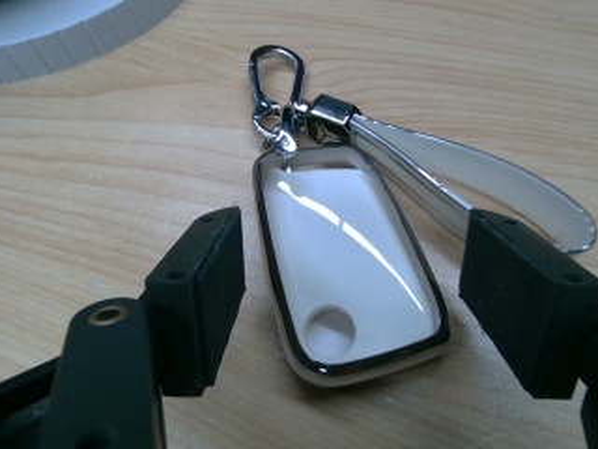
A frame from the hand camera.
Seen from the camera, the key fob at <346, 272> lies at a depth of 104 millimetres.
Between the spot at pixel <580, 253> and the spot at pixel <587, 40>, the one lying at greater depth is the spot at pixel <587, 40>.
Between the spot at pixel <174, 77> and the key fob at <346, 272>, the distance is 112 millimetres.
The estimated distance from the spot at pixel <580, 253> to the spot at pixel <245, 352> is 99 millimetres.
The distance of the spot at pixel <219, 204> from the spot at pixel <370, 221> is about 51 millimetres.
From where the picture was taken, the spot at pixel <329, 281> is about 103 millimetres away.
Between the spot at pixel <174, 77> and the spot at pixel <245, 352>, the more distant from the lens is the spot at pixel <174, 77>.
